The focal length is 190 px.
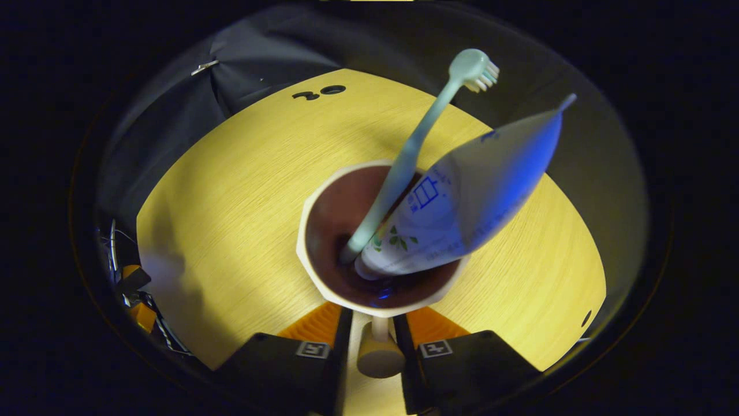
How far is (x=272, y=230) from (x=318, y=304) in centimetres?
10.2

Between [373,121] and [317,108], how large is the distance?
0.406ft

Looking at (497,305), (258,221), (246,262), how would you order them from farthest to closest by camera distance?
(258,221)
(246,262)
(497,305)

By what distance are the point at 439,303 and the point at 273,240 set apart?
0.183 m

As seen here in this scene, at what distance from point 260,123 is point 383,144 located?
0.255 m

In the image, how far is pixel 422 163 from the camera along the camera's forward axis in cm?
21.9

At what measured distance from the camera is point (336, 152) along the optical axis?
22.9 centimetres

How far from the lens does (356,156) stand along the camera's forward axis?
0.224 metres

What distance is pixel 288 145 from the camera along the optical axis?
0.792 ft

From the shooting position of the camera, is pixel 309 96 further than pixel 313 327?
Yes

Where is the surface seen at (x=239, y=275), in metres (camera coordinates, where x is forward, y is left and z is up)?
(0.159, 0.147, -0.080)

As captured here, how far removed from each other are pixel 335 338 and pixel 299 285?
0.316 ft

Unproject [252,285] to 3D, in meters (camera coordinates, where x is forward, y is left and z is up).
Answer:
(0.154, 0.127, -0.088)

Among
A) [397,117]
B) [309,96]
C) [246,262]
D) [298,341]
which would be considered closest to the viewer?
[298,341]

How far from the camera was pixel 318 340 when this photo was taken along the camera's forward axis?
2.78 inches

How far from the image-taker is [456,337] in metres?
0.064

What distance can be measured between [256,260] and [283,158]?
15.8cm

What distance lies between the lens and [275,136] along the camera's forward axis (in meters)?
0.253

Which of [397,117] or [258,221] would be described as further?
[397,117]

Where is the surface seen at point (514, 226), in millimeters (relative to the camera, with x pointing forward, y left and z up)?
(177, -176, -20)

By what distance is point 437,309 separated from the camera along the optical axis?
0.468 feet

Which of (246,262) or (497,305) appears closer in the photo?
(497,305)

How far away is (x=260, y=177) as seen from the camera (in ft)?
0.718
